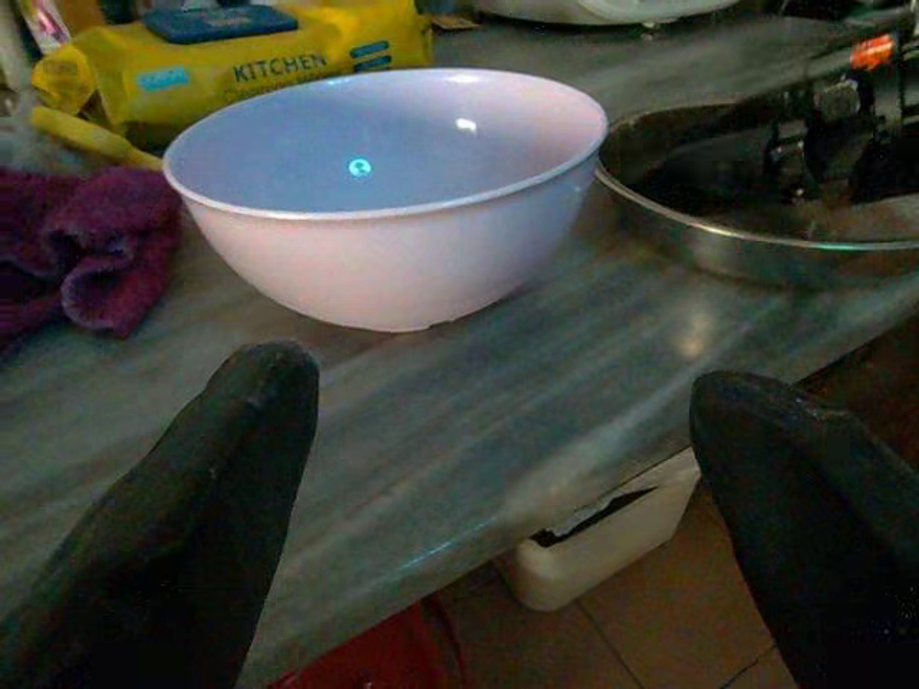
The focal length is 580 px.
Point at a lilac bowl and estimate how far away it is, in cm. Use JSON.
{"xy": [381, 187], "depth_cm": 24.5}
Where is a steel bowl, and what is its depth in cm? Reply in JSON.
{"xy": [745, 253], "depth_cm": 21.0}
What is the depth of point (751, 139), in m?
0.227
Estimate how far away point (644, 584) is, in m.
0.873
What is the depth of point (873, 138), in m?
0.200
